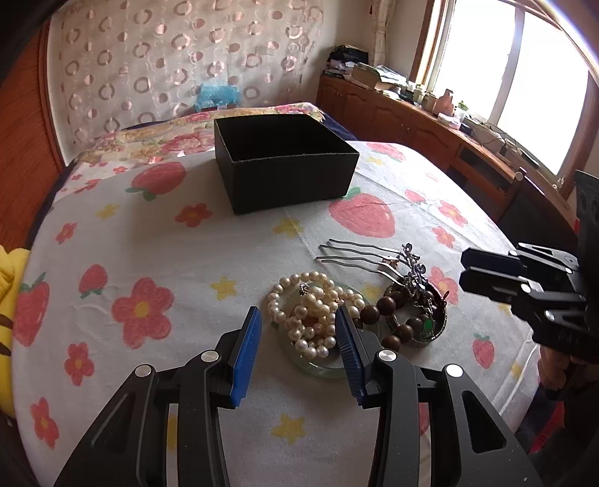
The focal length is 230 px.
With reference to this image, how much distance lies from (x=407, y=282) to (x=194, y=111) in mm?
2060

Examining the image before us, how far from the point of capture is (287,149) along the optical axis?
29.0 centimetres

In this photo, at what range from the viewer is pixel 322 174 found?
20.8 cm

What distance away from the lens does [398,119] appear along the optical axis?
1232 millimetres

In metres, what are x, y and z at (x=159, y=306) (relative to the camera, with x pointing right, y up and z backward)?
(-0.099, -0.037, -0.139)

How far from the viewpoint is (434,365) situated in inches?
5.43

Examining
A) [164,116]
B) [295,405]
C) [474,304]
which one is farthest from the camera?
[164,116]

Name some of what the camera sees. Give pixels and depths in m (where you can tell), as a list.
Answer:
- wooden cabinet (412, 124): 1.153 m
- silver hair fork (413, 271): 0.169 m
- yellow plush toy (8, 300)
- brown wooden bead bracelet (389, 305)
- silver bangle (434, 333)
- black box (285, 176): 0.194 m

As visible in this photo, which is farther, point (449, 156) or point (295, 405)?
point (449, 156)

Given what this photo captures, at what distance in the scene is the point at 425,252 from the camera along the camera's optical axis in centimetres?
21.3

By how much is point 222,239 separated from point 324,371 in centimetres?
13.0

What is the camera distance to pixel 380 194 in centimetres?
26.8

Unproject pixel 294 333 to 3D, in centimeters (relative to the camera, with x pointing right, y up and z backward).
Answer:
(-0.3, -4.6, -12.9)

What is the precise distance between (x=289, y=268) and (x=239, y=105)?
2.018 meters

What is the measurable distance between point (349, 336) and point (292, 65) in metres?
2.198

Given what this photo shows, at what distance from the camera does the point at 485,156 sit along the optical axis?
32.31 inches

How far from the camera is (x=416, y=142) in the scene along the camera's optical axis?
46.63 inches

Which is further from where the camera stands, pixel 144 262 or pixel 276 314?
pixel 144 262
